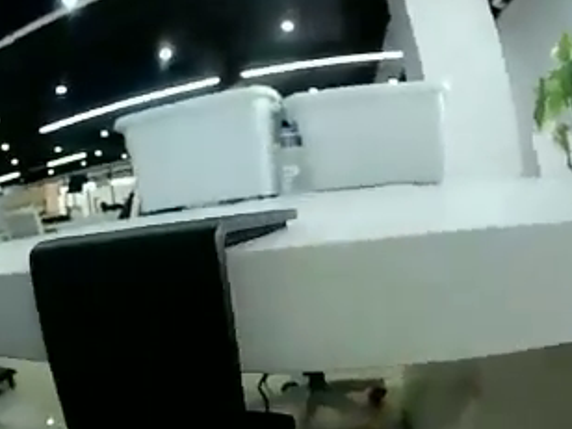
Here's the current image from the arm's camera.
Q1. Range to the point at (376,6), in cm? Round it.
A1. About 391 cm.

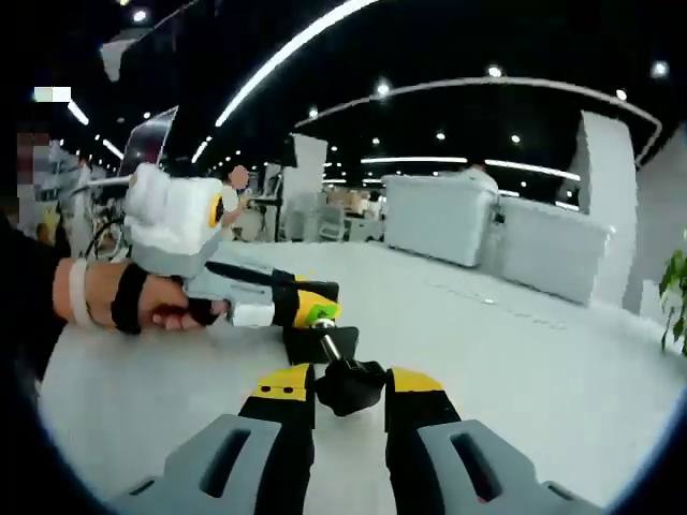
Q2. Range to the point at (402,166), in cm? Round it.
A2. About 469 cm.

